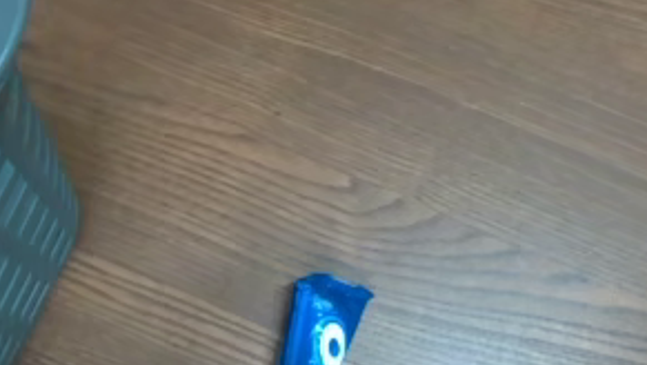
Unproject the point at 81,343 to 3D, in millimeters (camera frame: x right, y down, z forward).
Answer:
(-156, 105, 476)

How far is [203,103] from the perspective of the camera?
53.6cm

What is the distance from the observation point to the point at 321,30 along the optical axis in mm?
562

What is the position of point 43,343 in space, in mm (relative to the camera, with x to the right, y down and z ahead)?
(-179, 104, 475)

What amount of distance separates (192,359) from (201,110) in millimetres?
178

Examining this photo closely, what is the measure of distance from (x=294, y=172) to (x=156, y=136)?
100mm

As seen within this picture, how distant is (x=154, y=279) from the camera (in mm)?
492

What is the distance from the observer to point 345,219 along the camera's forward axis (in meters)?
0.513

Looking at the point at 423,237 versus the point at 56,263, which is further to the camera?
the point at 423,237

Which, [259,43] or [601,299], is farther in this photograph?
[259,43]

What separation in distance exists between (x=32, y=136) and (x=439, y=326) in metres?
0.287

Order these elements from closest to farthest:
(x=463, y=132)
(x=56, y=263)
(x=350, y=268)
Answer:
1. (x=56, y=263)
2. (x=350, y=268)
3. (x=463, y=132)

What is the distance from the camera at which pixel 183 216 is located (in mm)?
507

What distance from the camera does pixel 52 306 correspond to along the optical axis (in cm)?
48.3

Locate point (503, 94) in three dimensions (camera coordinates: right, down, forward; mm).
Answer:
(140, -67, 553)

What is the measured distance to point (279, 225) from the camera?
50.9 centimetres

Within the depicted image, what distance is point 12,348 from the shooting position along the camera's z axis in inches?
16.88

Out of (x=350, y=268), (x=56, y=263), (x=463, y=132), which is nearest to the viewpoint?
(x=56, y=263)

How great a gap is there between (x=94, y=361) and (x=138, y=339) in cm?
3.0

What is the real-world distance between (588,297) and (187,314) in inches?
11.06

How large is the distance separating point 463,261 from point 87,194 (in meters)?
0.265

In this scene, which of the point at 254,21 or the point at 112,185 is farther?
the point at 254,21

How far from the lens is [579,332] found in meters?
0.494
